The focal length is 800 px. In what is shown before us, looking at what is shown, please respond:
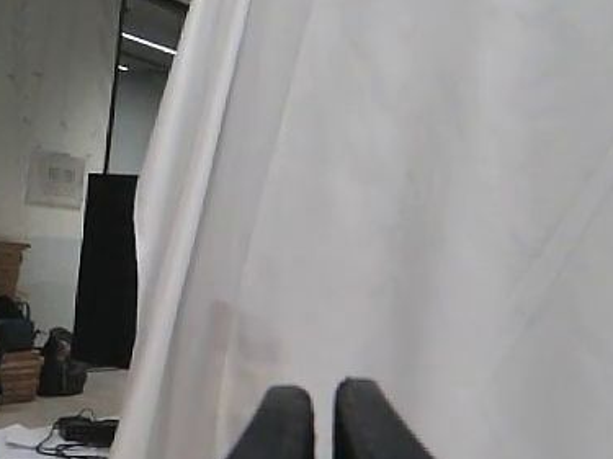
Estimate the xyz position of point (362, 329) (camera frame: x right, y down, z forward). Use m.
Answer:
(0.063, 0.114, 0.916)

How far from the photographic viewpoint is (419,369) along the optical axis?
87.4cm

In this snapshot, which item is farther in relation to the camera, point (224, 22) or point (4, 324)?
point (4, 324)

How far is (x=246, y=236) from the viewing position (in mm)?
1007

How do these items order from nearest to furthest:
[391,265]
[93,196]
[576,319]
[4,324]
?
[576,319]
[391,265]
[93,196]
[4,324]

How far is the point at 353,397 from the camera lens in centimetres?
10.8

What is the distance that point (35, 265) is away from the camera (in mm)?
5087

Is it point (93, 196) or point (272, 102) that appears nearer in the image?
point (272, 102)

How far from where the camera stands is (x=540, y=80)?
83.8 centimetres

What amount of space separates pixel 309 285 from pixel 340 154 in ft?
0.521

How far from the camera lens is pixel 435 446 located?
2.803 ft

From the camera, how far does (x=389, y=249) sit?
91.3 centimetres

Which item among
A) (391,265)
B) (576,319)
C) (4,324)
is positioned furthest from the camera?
(4,324)

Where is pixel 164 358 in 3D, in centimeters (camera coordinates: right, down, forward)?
(-18.9, 17.2, 106.2)

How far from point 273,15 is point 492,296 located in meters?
0.445

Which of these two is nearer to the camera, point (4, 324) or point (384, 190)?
point (384, 190)

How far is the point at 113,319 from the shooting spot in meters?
1.518

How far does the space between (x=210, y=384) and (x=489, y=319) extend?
1.254ft

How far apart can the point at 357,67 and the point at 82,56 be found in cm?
473.8

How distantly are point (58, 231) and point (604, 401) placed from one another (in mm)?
4837

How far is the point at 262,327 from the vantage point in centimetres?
98.3

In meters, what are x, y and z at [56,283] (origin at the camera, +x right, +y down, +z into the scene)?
(-1.626, 0.351, 5.210)

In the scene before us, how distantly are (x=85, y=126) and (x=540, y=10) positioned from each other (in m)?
4.860
